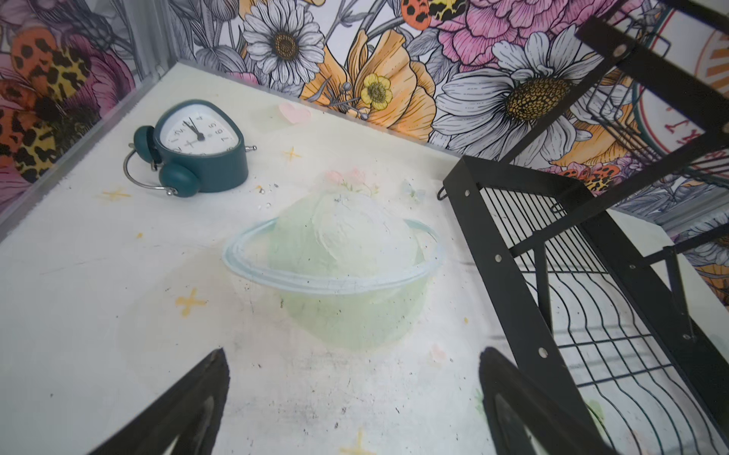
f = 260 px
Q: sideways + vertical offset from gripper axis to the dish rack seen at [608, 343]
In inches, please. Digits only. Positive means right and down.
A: [13.6, 8.2]
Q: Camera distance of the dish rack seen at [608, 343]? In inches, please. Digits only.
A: 13.6
